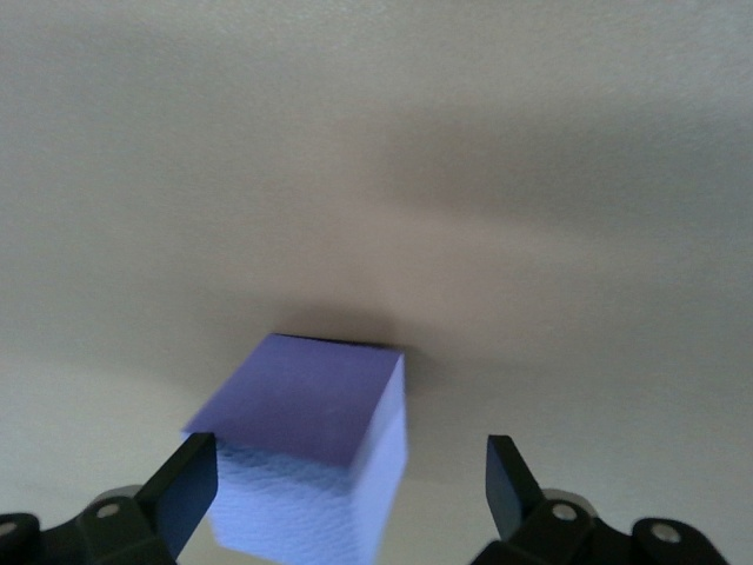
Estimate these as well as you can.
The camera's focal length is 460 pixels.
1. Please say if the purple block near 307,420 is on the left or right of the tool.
left
